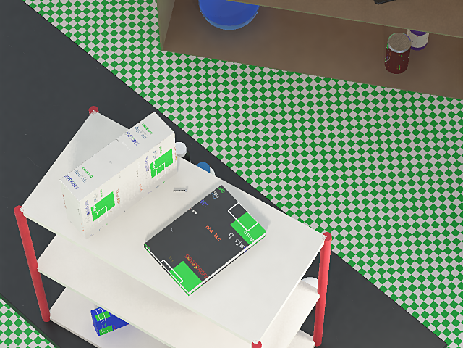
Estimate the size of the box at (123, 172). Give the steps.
True span ≈ 24.0 cm
Endpoints: (67, 214), (174, 135)
Span in the image = √((174 - 67)² + (214 - 135)²) = 133 px
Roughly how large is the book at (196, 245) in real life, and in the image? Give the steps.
True span ≈ 18.2 cm
Endpoints: (165, 270), (244, 208)
Span in the image = √((244 - 165)² + (270 - 208)²) = 100 px
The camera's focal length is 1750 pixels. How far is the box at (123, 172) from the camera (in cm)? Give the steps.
Distance from the camera = focal length · true span / span in the image = 1750 · 24.0 / 133 = 315.8 cm
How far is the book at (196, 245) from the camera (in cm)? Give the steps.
Distance from the camera = focal length · true span / span in the image = 1750 · 18.2 / 100 = 318.5 cm
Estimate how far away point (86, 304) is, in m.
3.557
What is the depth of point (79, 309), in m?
3.552
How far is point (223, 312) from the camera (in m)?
3.031
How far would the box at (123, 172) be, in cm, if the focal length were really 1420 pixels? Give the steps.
Distance from the camera = focal length · true span / span in the image = 1420 · 24.0 / 133 = 256.2 cm
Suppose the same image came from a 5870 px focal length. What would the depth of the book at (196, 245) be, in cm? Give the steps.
Distance from the camera = focal length · true span / span in the image = 5870 · 18.2 / 100 = 1068.3 cm
